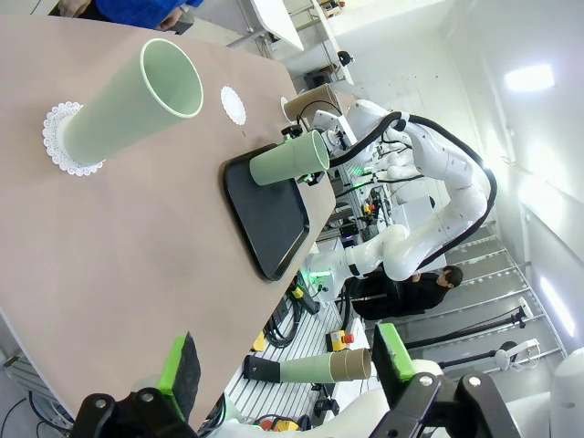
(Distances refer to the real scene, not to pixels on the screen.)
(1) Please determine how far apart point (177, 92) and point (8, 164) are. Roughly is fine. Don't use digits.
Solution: Nineteen centimetres.
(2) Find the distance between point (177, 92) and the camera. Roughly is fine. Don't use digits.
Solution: Thirty-one centimetres.
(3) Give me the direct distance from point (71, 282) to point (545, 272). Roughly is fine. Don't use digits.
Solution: Four hundred sixty-one centimetres.
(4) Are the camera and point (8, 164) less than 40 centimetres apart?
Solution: Yep.
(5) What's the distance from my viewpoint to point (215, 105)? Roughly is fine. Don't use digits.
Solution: Sixty-six centimetres.
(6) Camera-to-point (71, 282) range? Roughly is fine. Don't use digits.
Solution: Twenty-eight centimetres.
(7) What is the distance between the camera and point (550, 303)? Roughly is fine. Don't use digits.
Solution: Three hundred five centimetres.
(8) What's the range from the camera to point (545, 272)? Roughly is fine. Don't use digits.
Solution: Three hundred twenty-five centimetres.
